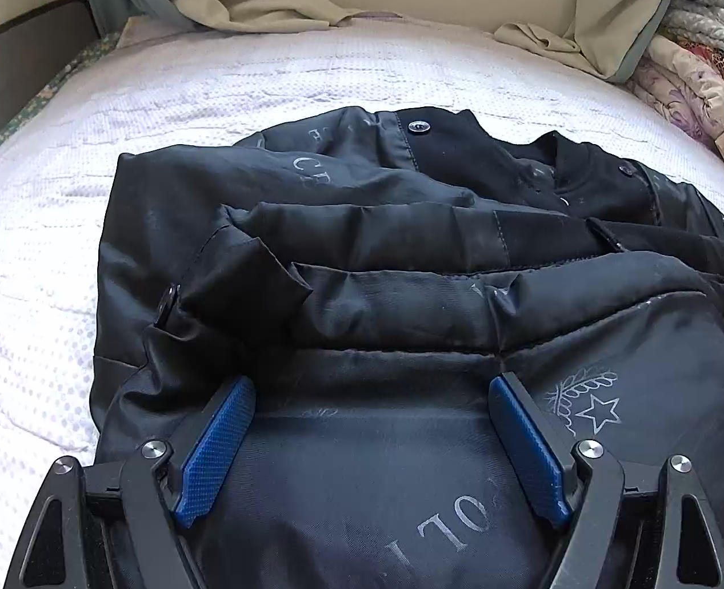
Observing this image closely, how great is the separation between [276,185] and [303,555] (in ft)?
0.437

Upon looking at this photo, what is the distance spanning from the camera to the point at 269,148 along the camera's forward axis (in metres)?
0.179

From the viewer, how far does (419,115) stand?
0.223 m

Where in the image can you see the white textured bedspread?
[24, 242]

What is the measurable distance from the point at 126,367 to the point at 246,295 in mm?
62

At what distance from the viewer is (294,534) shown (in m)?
0.073

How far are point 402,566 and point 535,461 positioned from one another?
42 millimetres

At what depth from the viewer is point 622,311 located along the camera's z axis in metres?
0.119

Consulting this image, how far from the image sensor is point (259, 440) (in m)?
0.097

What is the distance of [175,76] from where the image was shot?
0.385 m

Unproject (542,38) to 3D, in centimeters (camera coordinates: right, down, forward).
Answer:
(42.9, -61.3, 59.2)

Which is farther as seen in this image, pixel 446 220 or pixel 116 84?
pixel 116 84

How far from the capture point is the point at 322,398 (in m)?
0.107

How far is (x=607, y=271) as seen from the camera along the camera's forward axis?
126mm

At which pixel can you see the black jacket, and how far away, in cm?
(379,242), 12.8 cm

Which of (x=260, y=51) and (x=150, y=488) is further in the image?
(x=260, y=51)

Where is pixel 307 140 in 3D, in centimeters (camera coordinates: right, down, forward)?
(-3.2, -9.0, 19.0)

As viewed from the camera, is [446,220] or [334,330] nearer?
[334,330]

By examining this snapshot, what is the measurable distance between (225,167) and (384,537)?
0.487ft
